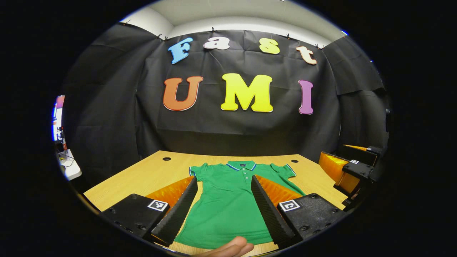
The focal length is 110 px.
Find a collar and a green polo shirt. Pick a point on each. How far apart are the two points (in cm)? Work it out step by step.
Collar: pixel (234, 164), depth ≈ 59.4 cm
Green polo shirt: pixel (224, 217), depth ≈ 23.2 cm
Offset in the image plane ≈ 8.0 cm
Depth offset = 59.4 - 23.2 = 36.2 cm
Straight-line distance = √(offset in the image plane² + depth offset²) = √(8.0² + 36.2²) = 37.1 cm
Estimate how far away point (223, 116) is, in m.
0.726
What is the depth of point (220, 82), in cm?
72.5
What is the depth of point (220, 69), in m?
0.719
